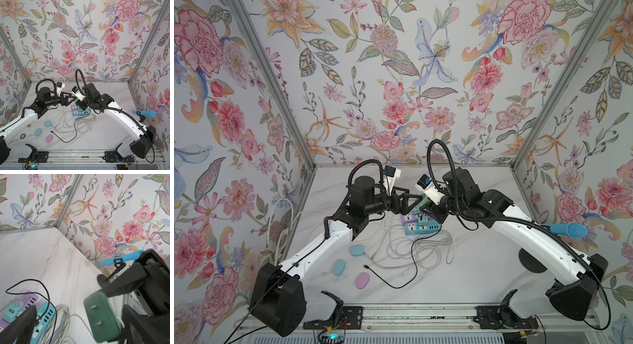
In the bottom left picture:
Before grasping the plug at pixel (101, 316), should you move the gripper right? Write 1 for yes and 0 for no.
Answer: 1
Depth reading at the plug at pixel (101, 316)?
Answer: Close to 0.089 m.
